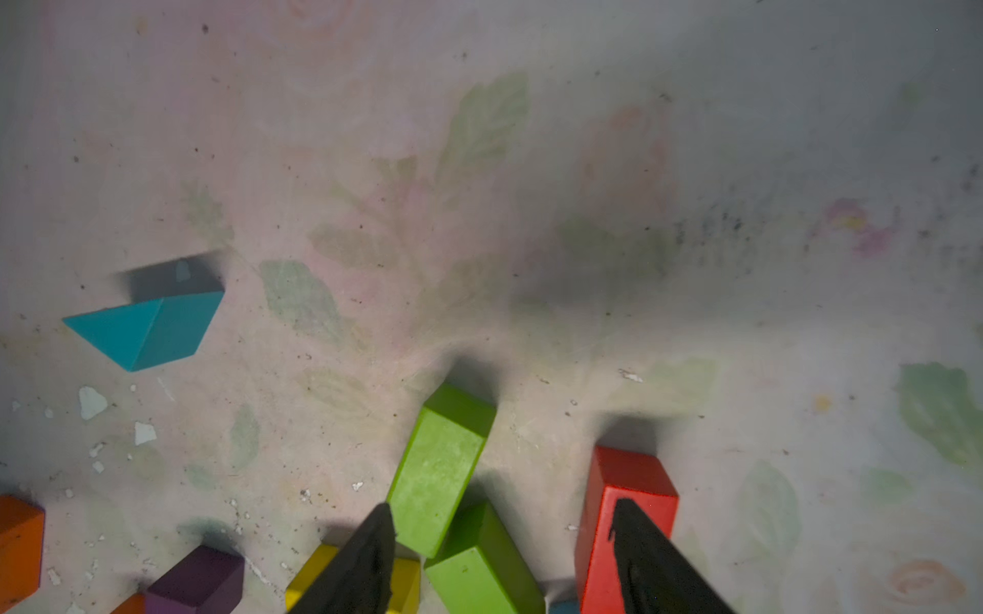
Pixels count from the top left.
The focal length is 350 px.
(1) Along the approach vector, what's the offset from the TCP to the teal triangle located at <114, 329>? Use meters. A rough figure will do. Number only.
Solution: 0.07
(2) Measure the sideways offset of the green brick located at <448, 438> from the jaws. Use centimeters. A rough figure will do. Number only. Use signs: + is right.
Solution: -2
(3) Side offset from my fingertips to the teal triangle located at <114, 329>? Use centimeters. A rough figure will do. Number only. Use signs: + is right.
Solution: -17
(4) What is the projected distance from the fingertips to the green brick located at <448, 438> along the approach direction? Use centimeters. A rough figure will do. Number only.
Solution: 4
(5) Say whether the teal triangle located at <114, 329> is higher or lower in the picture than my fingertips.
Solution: higher
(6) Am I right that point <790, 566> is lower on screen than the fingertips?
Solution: yes
